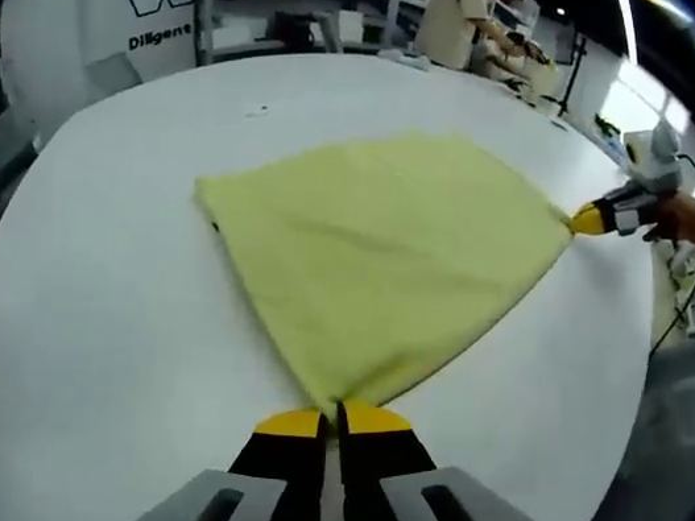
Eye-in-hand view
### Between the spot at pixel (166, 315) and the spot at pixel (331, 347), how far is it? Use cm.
About 10.2 centimeters.

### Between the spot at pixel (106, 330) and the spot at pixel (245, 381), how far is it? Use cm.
About 10.5 centimeters.

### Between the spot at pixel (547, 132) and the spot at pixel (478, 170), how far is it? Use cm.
About 71.9 centimeters.

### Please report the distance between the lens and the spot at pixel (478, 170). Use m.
Estimated at 0.290 meters.

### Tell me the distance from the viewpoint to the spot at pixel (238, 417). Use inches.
Roughly 4.5 inches from the viewpoint.

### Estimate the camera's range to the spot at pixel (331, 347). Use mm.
I'd estimate 136 millimeters.

